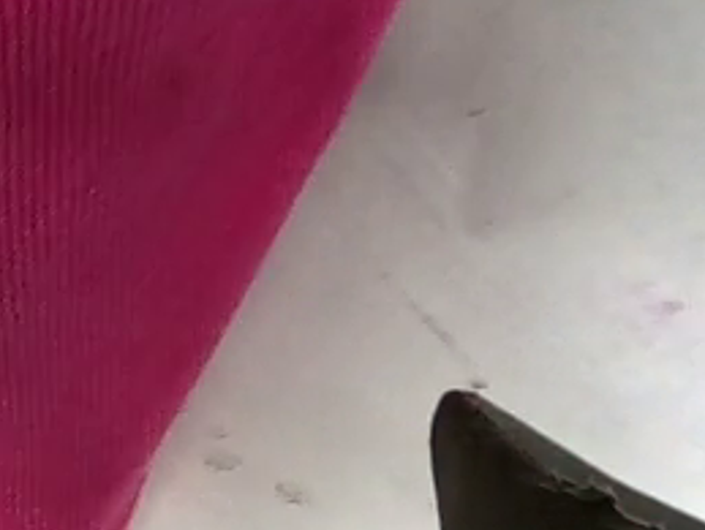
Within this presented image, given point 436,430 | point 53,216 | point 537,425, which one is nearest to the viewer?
point 53,216

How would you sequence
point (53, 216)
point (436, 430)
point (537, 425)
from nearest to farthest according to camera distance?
point (53, 216) → point (436, 430) → point (537, 425)

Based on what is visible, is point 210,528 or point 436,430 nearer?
point 436,430

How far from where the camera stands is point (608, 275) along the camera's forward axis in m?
0.175

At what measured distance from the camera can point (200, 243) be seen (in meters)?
0.141

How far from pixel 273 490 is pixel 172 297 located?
0.083 m

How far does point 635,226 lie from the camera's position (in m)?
0.169

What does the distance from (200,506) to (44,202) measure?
112mm

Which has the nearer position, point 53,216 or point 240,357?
point 53,216

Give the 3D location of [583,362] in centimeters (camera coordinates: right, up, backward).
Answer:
(3.8, -1.7, -18.6)

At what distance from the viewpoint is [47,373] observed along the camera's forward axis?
14.2 cm

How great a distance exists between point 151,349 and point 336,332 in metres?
0.048

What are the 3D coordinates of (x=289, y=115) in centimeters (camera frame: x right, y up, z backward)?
(-0.8, 1.9, -13.7)

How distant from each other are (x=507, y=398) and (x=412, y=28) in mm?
70

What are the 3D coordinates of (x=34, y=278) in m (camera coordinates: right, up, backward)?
(-0.041, -0.002, -0.133)

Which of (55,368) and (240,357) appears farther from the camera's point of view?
(240,357)

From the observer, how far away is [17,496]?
0.496 feet

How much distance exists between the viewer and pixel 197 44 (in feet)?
0.396

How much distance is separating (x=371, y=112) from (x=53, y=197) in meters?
0.055

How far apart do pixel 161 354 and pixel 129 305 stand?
0.036ft

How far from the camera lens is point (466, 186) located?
0.169 m

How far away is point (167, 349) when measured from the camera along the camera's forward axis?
150 millimetres

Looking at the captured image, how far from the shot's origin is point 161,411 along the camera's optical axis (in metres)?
0.156
